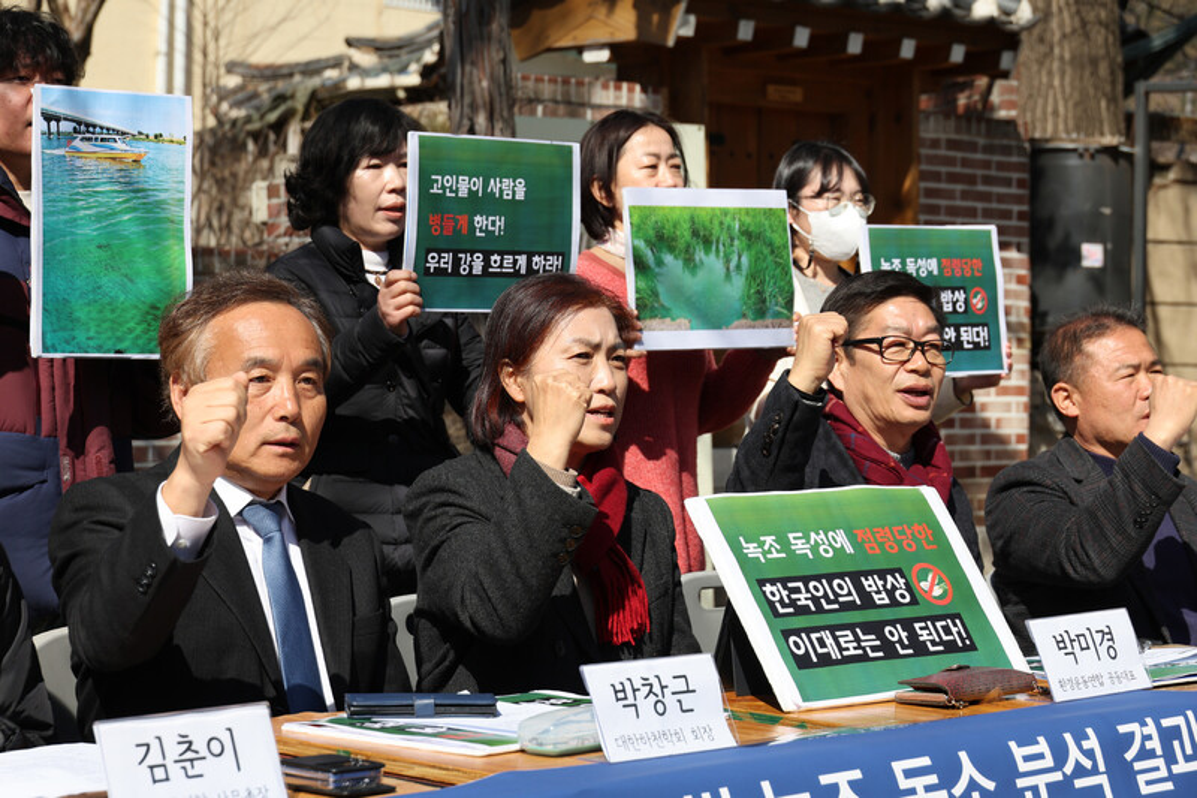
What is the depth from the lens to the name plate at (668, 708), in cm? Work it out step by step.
Opposite edges: (594, 715), (723, 697)
Real span across the view ≈ 16.7 cm
Span in pixels = √((723 − 594)² + (715 − 697)²) = 130 px
Focal length ≈ 1540 px
Distance from the camera = focal length × real span ÷ span in pixels = 1540 × 16.7 ÷ 130 = 197.8 cm
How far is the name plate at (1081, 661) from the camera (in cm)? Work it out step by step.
Opposite edges: (1041, 662), (1140, 647)
Real span across the view ≈ 16.1 cm
Span in pixels = √((1140 − 1041)² + (662 − 647)²) = 100 px
Distance from the camera = focal length × real span ÷ span in pixels = 1540 × 16.1 ÷ 100 = 247.9 cm
